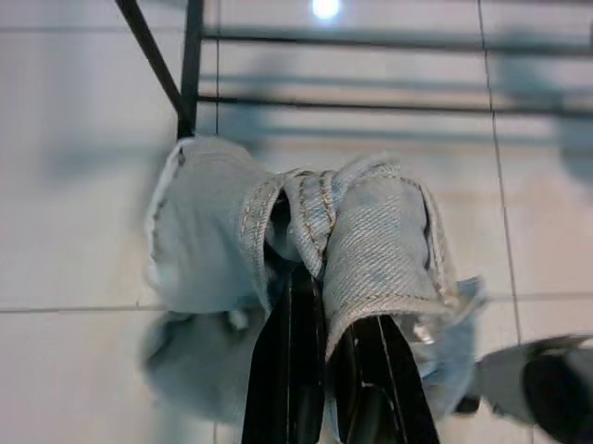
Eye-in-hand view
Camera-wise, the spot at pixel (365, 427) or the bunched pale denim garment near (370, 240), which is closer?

The spot at pixel (365, 427)

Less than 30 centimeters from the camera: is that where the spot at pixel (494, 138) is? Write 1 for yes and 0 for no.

0

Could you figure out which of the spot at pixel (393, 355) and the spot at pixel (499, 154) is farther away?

The spot at pixel (499, 154)

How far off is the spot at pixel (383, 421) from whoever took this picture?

Roughly 6.5 centimeters

